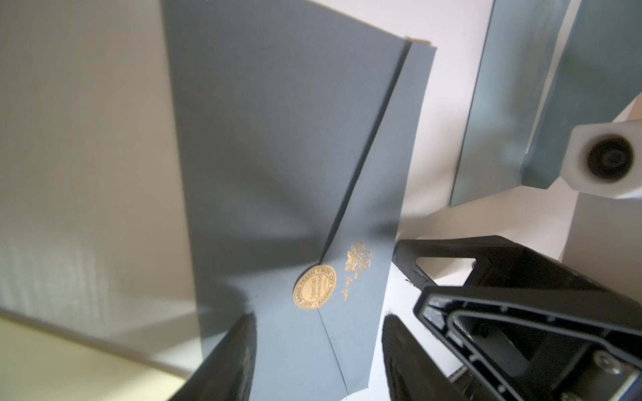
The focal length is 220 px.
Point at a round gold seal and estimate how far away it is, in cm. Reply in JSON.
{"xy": [315, 286], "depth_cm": 11.9}
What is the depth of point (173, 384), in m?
0.10
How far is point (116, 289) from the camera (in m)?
0.07
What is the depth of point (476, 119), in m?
0.14
